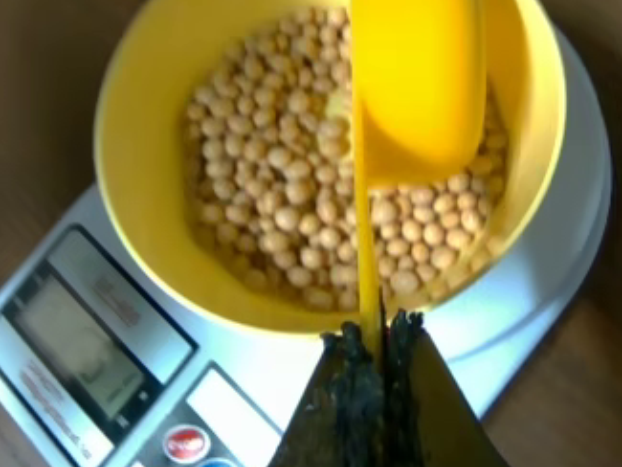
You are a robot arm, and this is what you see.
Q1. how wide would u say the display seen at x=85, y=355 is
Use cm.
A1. 2.0 centimeters.

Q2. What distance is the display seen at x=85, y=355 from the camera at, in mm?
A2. 206 millimeters.

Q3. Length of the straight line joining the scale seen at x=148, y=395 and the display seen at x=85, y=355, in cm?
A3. 2.7 centimeters.

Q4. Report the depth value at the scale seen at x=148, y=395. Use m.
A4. 0.198 meters.

